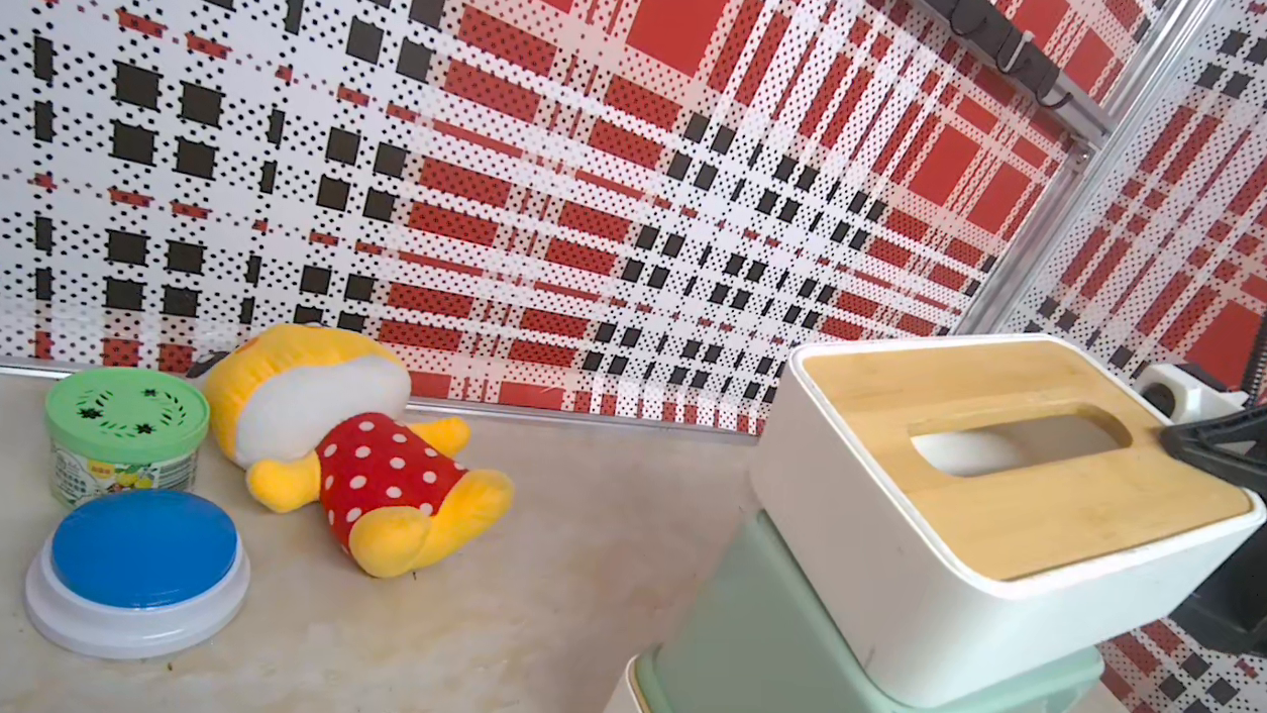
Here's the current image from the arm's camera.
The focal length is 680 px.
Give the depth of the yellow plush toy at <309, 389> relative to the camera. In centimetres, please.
~41.5 centimetres.
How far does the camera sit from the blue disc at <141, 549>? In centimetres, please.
~33.4 centimetres.
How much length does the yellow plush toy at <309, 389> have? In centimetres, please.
~17.4 centimetres.
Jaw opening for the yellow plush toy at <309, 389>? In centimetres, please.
~10.6 centimetres.
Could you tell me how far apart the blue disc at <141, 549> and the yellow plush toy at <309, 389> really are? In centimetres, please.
~11.9 centimetres.
